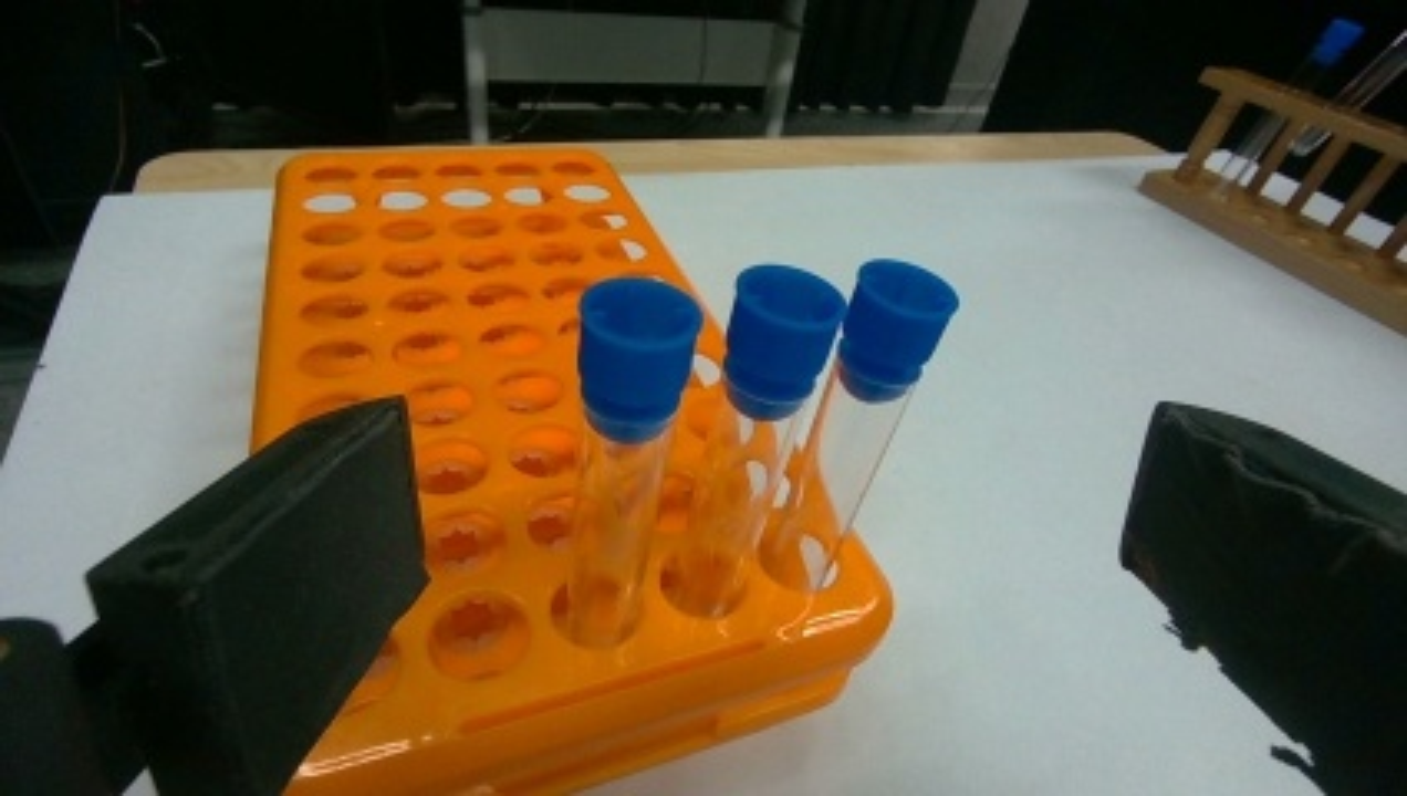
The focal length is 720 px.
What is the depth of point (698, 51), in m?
1.757
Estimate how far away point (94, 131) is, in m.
1.096
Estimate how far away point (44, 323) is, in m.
1.061
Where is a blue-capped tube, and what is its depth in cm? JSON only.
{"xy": [907, 300], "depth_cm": 11.5}
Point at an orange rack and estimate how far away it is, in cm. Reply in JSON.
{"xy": [443, 247], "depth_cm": 23.5}
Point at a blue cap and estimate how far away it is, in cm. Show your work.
Pixel: (642, 320)
Endpoints: (633, 443), (644, 281)
Span in the image = √((644 - 633)² + (443 - 281)²) = 162 px
Actual span ≈ 2.3 cm
Depth = focal length · actual span / span in the image = 720 · 2.3 / 162 = 10.2 cm
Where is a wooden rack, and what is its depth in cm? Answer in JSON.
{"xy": [1352, 270], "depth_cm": 42.3}
